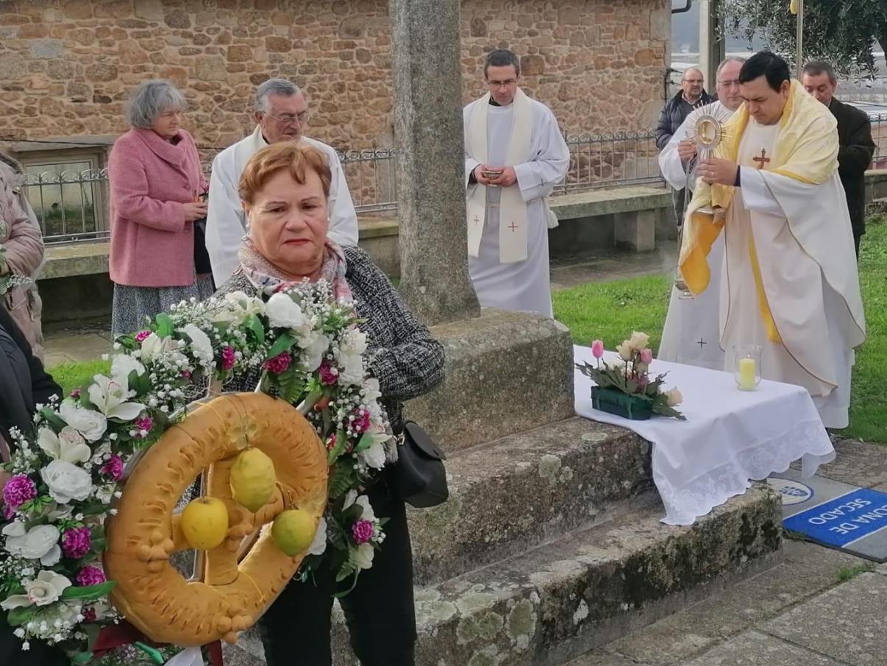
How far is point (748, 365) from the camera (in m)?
4.945
